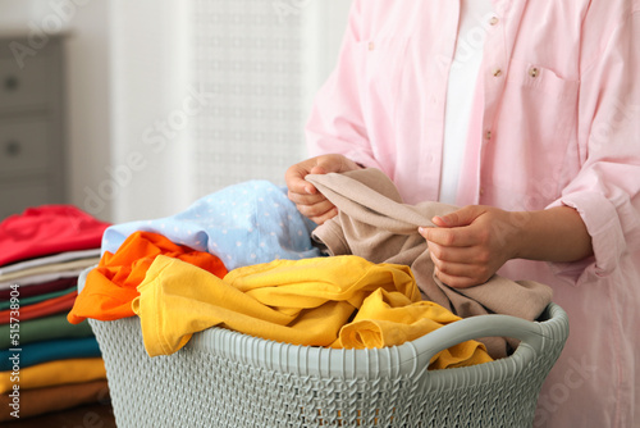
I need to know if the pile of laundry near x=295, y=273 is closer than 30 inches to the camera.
No.
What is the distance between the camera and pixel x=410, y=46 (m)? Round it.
1.52 meters.
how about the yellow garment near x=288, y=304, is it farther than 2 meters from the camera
No.
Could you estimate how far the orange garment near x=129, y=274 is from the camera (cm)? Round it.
126 centimeters.
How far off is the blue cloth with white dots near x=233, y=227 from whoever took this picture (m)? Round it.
1.34 meters.
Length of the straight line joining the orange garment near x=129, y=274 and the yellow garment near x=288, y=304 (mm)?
221 millimeters.
